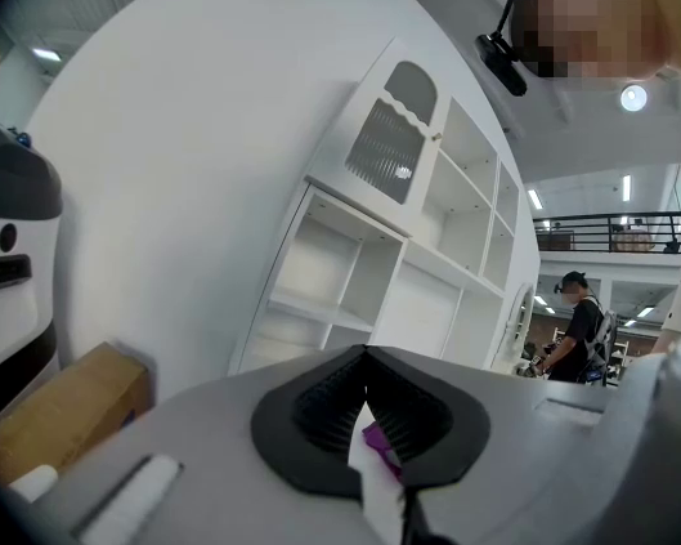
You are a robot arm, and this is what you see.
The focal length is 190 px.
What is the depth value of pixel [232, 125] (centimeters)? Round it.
48

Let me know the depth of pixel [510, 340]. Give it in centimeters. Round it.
131

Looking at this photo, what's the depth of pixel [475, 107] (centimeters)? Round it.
90

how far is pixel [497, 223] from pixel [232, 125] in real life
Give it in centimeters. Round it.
112

